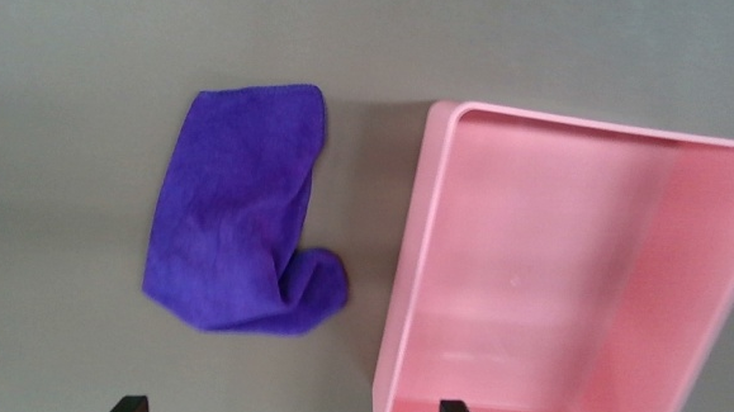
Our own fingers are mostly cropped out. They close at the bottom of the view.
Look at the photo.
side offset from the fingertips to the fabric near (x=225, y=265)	Left by 0.078 m
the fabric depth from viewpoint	0.423 m
